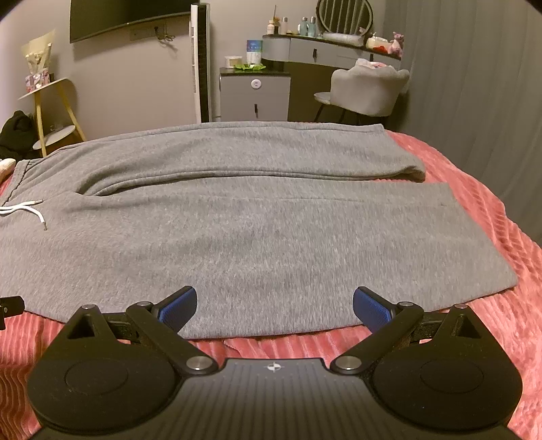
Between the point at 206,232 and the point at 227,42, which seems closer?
the point at 206,232

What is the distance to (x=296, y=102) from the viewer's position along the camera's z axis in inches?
61.00

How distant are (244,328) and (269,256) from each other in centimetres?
9.6

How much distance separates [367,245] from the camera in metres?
0.32

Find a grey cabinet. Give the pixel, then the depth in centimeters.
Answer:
[254, 94], 142.5 centimeters

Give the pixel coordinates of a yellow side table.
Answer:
(40, 121)

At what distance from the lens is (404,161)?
0.48 m

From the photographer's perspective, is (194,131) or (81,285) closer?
(81,285)

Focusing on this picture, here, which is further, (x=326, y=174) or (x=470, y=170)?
(x=470, y=170)

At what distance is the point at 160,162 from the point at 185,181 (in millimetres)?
99

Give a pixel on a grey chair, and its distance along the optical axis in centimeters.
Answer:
[369,88], 122.3 centimeters

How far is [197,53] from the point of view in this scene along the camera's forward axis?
130.8 centimetres

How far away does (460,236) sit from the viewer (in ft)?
1.10

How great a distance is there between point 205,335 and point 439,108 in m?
1.58

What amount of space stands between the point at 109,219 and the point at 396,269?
0.41 m

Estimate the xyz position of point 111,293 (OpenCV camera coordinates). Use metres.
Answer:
(-0.197, 0.070, 0.251)

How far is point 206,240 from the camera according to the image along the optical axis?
11.94 inches

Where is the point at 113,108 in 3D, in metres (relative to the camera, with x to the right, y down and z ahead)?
(-1.330, -1.027, 1.563)

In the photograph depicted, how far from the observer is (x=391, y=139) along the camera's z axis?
58.4cm

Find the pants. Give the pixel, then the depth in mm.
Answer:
(271, 230), 326 mm

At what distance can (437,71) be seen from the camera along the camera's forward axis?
1.05 m
